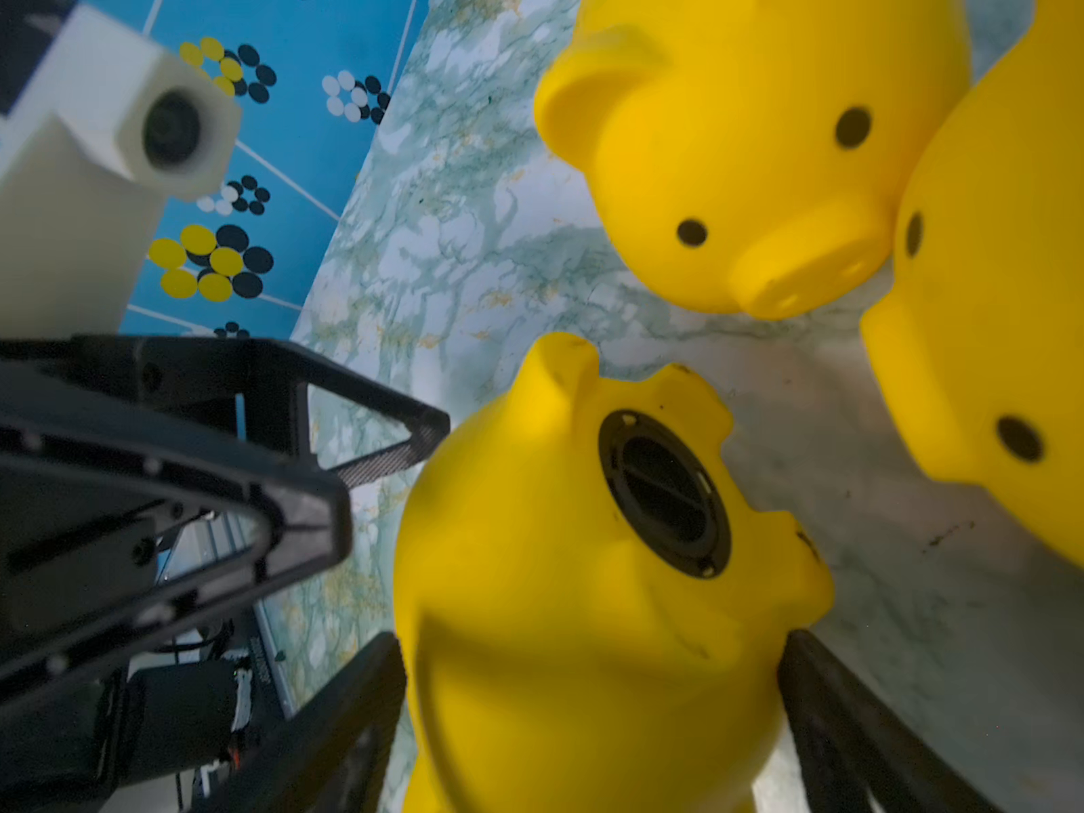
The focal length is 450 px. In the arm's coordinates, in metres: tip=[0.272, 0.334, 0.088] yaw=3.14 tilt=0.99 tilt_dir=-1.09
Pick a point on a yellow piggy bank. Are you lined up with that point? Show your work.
Yellow piggy bank: pixel (1035, 331)
Going straight down, the gripper lands at: (582, 656)
Error right in the picture ≈ 0.081 m
Error up in the picture ≈ 0.046 m
Picture right, in the arm's axes = (cos(yaw), sin(yaw)) = (cos(3.14), sin(3.14)) = (-1.000, 0.002)
Picture up, in the arm's axes = (-sin(yaw), cos(yaw)) = (-0.002, -1.000)
Move = error right · picture right + error up · picture up = 0.081 · (-1.000, 0.002) + 0.046 · (-0.002, -1.000) = (-0.081, -0.046) m
Goal = tip + move = (0.272, 0.334) + (-0.081, -0.046) = (0.191, 0.288) m
Length of the move = √((-0.081)² + (-0.046)²) = 0.093 m
Lined up (within 0.02 m)? 0.093 ≥ 0.02, so no
